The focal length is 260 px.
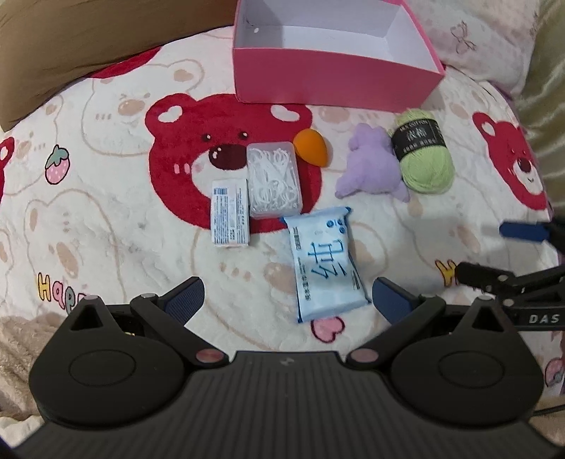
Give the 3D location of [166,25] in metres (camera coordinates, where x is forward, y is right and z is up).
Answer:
(0.330, -0.205, 0.336)

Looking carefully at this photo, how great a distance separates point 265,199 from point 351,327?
17.5 centimetres

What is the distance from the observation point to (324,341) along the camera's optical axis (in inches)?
10.52

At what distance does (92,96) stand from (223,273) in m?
0.393

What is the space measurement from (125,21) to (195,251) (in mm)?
412

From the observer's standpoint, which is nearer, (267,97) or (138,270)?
(138,270)

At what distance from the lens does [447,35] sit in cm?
35.2

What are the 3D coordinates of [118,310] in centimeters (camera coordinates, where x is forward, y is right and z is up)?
(7.8, -6.1, -3.3)

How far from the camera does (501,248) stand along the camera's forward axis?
0.315 metres

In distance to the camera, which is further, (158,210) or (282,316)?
(158,210)

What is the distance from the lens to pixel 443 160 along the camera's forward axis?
0.279m

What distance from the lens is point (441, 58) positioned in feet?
1.321

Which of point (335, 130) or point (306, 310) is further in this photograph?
point (335, 130)

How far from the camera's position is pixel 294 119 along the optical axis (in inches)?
13.65

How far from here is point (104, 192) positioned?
298 millimetres

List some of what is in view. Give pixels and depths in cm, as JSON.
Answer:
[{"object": "bear-print blanket", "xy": [106, 212], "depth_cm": 29.0}, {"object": "orange egg-shaped sponge", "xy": [311, 147], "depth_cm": 31.4}, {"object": "pink box", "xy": [335, 79], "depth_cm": 29.4}, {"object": "purple plush toy", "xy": [371, 166], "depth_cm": 30.3}, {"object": "blue-and-white tissue pack", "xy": [327, 263], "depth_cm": 27.7}]

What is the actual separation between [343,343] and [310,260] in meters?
0.104

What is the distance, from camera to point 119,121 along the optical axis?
328mm
